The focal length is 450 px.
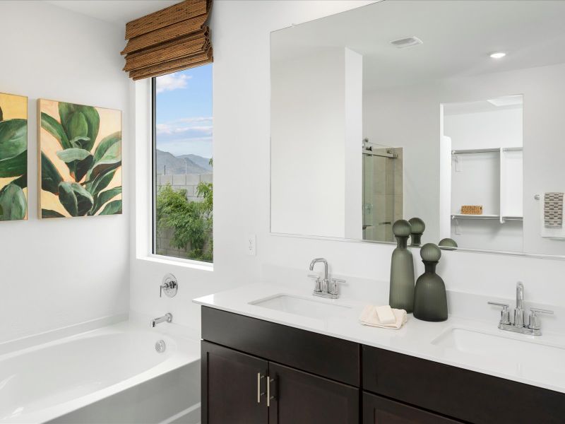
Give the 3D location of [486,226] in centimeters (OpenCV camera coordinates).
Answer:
(79, 6, 171)

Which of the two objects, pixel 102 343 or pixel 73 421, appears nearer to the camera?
pixel 73 421

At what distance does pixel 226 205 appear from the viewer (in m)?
2.58

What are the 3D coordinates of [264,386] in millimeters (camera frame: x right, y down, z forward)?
(-71, 689, 1762)

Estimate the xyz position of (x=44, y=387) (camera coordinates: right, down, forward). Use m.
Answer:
(-1.41, 1.04, 2.64)

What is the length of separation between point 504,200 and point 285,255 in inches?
42.5

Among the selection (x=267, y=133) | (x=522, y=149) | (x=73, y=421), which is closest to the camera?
(x=522, y=149)

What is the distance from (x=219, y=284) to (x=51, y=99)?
61.4 inches

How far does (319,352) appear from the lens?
5.26ft

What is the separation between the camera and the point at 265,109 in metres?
2.37

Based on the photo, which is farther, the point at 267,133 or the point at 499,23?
the point at 267,133

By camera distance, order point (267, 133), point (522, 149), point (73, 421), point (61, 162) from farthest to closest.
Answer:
point (61, 162) → point (267, 133) → point (73, 421) → point (522, 149)

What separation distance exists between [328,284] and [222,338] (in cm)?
54

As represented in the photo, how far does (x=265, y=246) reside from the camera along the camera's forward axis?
2400 mm

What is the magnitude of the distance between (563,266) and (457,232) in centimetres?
38

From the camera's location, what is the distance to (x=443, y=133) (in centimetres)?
179

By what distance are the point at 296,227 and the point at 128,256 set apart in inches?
61.2

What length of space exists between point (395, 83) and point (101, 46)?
2.12m

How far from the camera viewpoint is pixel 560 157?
5.06 feet

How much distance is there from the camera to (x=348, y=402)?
153cm

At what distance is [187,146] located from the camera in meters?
3.10

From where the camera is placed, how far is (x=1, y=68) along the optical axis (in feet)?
8.34

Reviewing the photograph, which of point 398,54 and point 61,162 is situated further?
point 61,162
